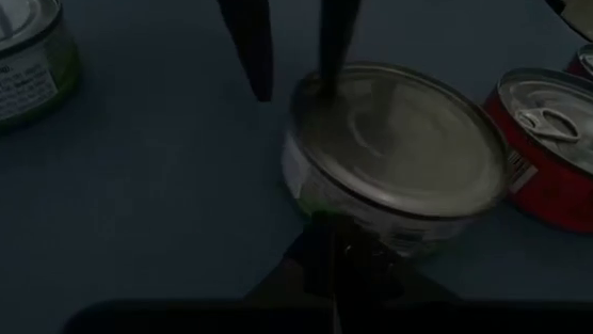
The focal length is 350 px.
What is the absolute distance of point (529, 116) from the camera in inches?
6.03

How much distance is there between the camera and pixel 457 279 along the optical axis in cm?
12.7

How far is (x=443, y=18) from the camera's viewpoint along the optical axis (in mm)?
293

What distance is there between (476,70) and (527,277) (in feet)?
0.519

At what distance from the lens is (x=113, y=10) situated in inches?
8.56

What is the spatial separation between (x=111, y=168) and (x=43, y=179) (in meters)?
0.023

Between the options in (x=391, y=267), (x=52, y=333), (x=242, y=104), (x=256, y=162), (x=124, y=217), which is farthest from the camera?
(x=242, y=104)

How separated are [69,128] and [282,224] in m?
0.099

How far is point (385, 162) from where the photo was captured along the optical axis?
11.5 cm

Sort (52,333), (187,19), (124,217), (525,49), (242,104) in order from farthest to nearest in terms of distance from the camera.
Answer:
1. (525,49)
2. (187,19)
3. (242,104)
4. (124,217)
5. (52,333)

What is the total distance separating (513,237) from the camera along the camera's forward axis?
0.145 meters

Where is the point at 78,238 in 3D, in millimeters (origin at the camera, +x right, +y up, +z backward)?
(-73, -24, -116)

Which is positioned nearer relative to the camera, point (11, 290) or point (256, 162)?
point (11, 290)

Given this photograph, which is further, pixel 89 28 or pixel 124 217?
pixel 89 28

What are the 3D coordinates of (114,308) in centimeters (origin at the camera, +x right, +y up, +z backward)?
(-1.9, -1.4, -3.5)

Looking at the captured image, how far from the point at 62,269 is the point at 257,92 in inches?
3.67

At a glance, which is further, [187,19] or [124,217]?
[187,19]

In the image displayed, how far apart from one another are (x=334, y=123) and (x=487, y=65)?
0.186m

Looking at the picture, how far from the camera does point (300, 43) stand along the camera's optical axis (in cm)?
22.6

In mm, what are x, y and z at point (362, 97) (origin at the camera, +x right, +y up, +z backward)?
(26, 27, -136)

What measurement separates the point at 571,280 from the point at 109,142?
19.7 cm

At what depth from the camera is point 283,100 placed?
0.598ft

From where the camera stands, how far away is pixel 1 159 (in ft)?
0.432
